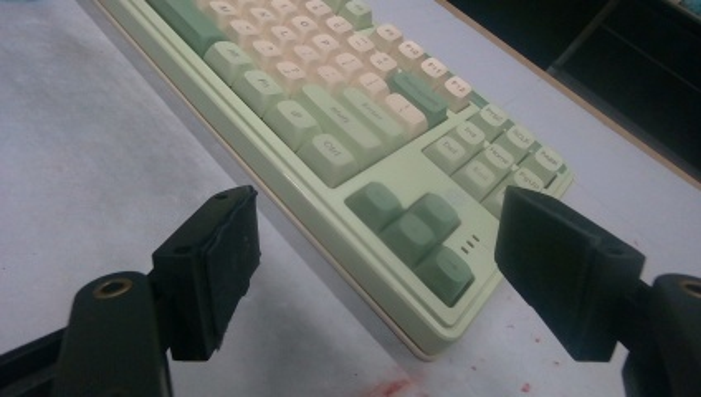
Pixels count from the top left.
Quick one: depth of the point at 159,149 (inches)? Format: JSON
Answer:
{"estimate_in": 6.2}
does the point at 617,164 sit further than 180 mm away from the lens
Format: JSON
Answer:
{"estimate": true}
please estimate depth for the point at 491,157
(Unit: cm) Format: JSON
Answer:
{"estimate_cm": 18.2}
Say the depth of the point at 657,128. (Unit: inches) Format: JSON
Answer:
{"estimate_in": 51.1}
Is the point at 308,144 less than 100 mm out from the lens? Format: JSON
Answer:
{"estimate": false}
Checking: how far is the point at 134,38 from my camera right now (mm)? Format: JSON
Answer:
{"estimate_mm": 186}
